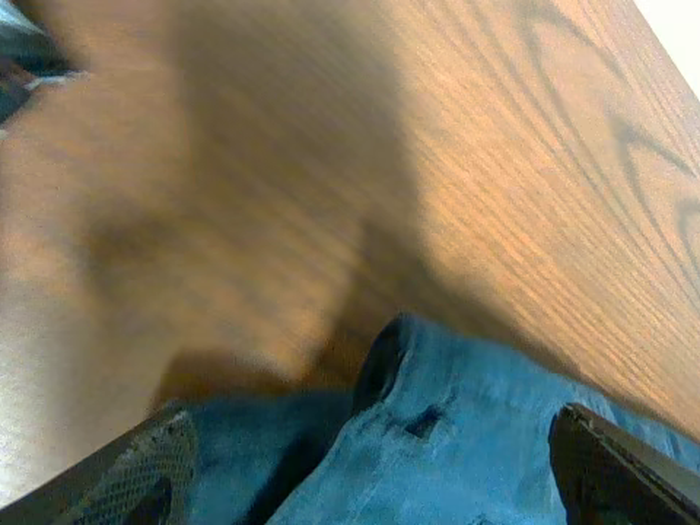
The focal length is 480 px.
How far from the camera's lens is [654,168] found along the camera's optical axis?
0.33m

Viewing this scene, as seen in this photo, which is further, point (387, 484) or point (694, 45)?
point (694, 45)

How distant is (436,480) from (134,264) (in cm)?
16.3

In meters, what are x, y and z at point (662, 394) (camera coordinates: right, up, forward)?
(0.224, -0.095, 0.325)

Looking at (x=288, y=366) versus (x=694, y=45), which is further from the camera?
(x=694, y=45)

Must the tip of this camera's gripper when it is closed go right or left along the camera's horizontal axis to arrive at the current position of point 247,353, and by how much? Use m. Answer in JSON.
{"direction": "left", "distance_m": 0.042}

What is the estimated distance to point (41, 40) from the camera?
0.15 meters

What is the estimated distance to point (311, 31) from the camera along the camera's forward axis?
199mm

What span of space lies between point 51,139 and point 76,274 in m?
0.04

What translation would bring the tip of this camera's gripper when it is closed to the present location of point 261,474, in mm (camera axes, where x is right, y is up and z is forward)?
(-38, -47, 87)

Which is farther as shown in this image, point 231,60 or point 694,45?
point 694,45

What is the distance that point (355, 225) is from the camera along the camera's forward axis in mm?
206

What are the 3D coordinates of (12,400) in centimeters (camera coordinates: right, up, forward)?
(-10.1, -4.1, 14.6)

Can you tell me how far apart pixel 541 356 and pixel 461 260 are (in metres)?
0.08

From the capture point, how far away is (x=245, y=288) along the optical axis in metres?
0.18

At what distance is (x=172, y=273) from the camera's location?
16.9 cm

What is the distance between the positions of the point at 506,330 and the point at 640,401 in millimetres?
142

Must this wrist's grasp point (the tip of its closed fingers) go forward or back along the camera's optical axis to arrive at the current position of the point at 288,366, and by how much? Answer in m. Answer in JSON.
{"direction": "forward", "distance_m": 0.094}

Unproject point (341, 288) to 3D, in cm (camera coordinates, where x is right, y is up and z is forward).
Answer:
(-0.3, -1.1, 20.2)

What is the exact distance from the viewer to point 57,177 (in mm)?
154

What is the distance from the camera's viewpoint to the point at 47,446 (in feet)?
0.49

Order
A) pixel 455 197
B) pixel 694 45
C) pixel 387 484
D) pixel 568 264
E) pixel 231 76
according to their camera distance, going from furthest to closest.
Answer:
1. pixel 694 45
2. pixel 568 264
3. pixel 455 197
4. pixel 387 484
5. pixel 231 76

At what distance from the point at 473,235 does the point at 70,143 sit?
0.578ft

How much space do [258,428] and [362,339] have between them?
2.19 inches

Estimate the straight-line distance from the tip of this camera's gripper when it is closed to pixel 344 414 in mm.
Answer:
114

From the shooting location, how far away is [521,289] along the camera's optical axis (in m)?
0.26

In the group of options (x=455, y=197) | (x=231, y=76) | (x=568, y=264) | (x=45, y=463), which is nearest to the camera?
(x=45, y=463)
